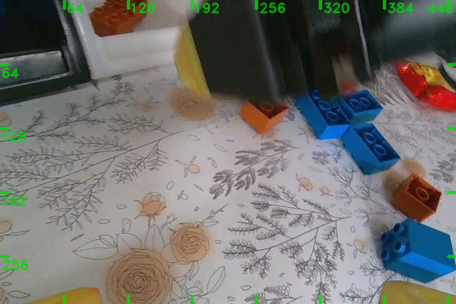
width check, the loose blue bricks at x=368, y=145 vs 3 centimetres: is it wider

Yes

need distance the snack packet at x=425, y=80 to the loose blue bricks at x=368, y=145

19.5 centimetres

